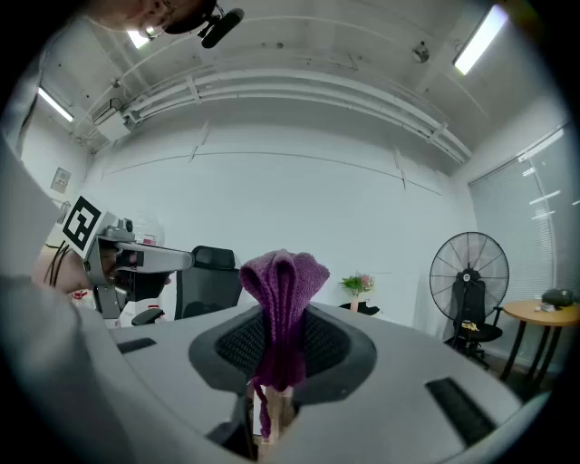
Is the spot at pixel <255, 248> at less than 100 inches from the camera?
Yep.
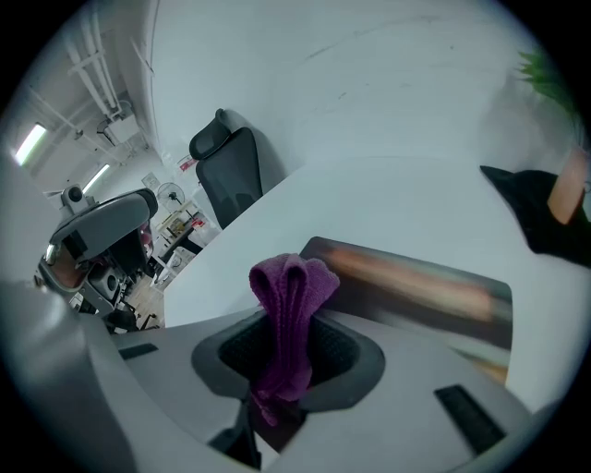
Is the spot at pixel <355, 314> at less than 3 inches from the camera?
Nope.
